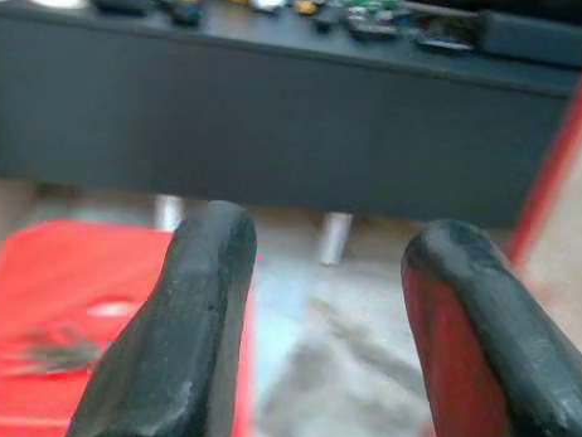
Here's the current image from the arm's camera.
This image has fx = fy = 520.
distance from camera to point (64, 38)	34.4 in
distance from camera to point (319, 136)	39.5 in
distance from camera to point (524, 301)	2.7 in
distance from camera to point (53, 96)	36.6 in
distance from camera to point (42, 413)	16.0 in
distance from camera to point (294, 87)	37.1 in
